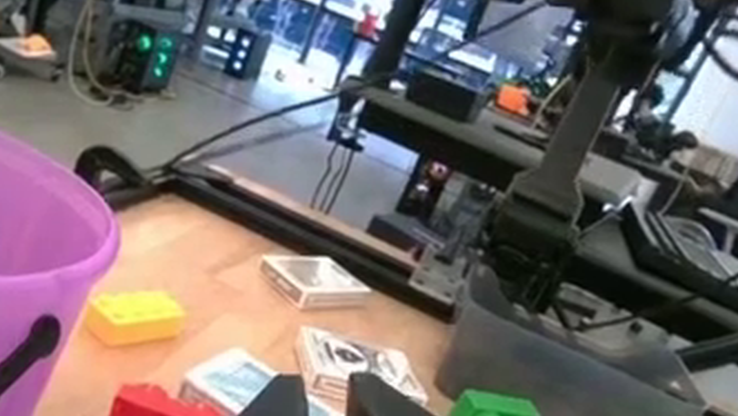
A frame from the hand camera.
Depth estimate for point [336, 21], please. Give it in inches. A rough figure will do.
Approximately 212 in.
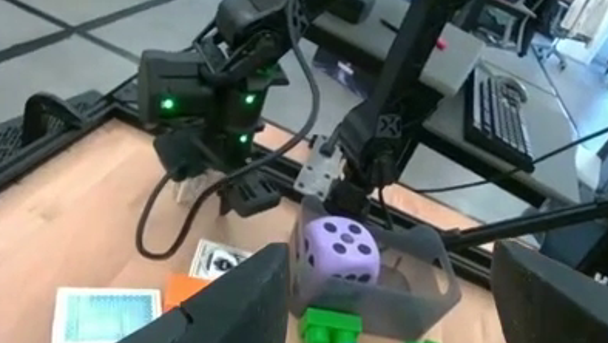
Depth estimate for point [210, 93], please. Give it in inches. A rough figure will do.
Approximately 20 in.
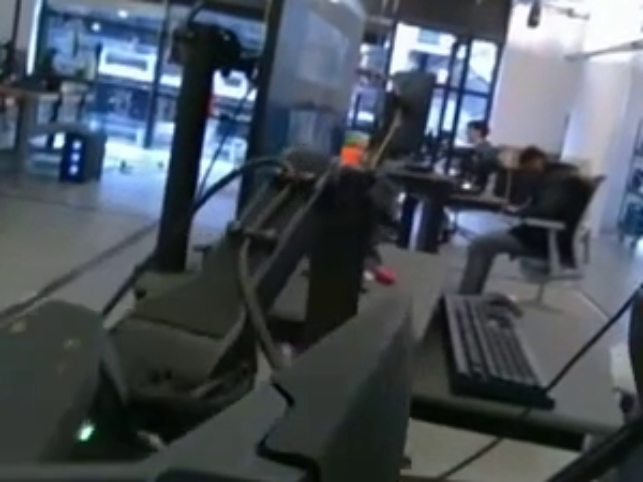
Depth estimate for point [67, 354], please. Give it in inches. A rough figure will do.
Approximately 11 in.
